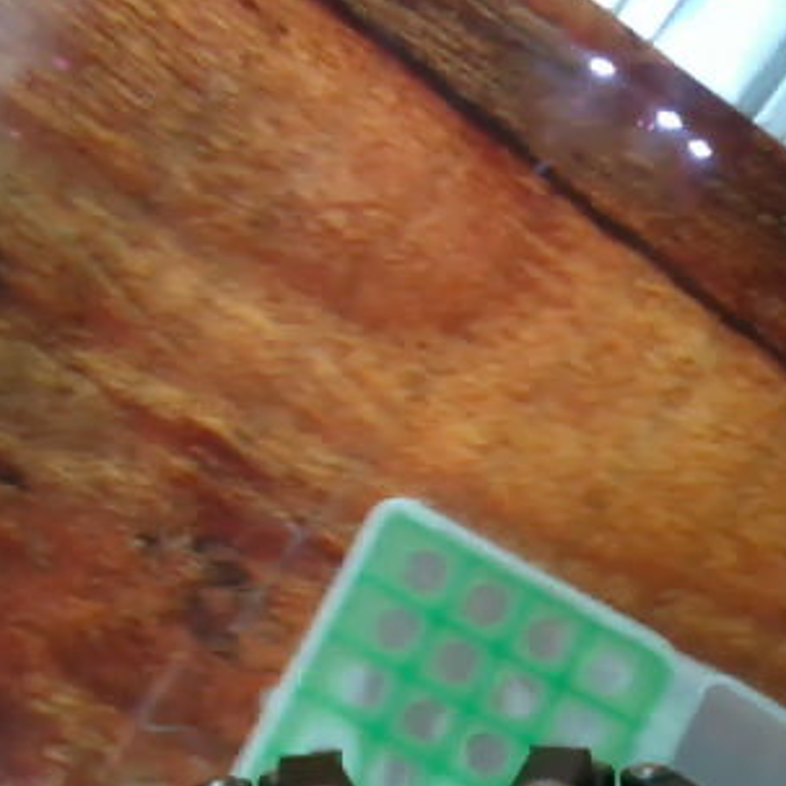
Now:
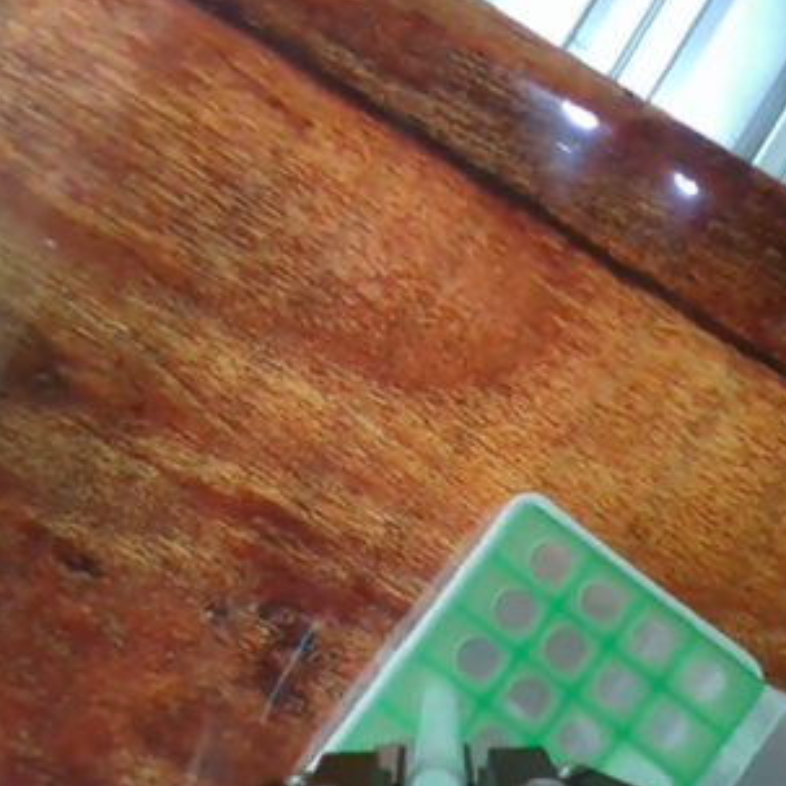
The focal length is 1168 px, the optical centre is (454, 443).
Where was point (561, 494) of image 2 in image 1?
[515, 456]
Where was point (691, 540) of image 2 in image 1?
[651, 516]
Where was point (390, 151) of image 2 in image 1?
[369, 69]
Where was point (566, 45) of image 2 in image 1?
out of view
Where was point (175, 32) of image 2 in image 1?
out of view
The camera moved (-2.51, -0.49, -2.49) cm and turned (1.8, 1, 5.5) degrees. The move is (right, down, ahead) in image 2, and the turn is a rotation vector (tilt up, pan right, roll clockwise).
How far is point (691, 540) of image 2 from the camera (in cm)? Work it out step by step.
In image 1: (651, 516)
Lens distortion: small
Without the rotation = (651, 516) rotated by (-1.8, -1, -5.5) degrees = (638, 534)
Disparity in x = 638 - 691 = -53 px
Pixels from centre = 638 - 454 = 184 px
Depth = (focal length · move right - pixels from centre · move ahead) / disparity = (1168 · (-2.51) - 184 · (-2.49)) / (-53) = (-2931.68 - (-458.16)) / (-53) = -2473.52 / (-53) = 46.7 cm
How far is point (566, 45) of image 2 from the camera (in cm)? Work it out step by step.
In image 1: out of view, so can't triangulate
Depth ≈ 47.1 cm
